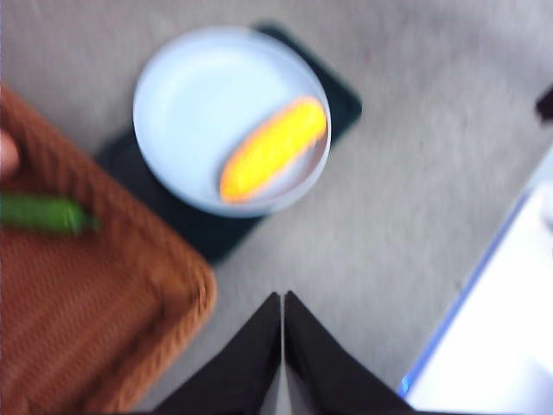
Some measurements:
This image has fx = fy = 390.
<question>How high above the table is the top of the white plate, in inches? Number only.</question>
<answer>1.0</answer>
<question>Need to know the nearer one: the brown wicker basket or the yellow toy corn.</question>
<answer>brown wicker basket</answer>
